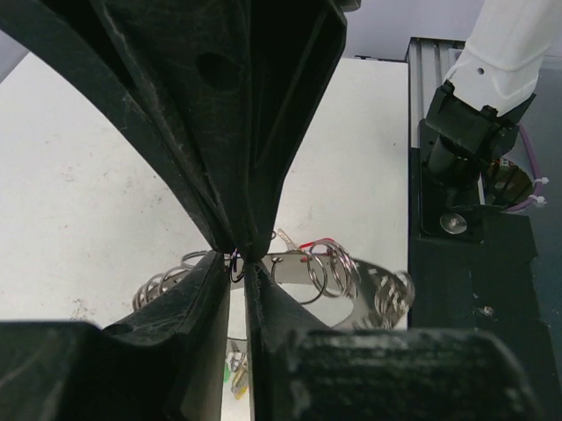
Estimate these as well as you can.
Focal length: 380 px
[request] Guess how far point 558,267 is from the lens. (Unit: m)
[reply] The camera is 0.446 m from point 558,267.
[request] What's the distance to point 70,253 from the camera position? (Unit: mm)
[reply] 448 mm or so.
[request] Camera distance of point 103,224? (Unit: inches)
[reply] I'd say 18.6 in.
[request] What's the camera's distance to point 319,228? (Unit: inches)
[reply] I'd say 18.7 in.
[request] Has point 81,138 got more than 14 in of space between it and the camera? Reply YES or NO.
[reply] YES
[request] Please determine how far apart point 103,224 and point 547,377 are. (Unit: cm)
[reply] roughly 51.2 cm
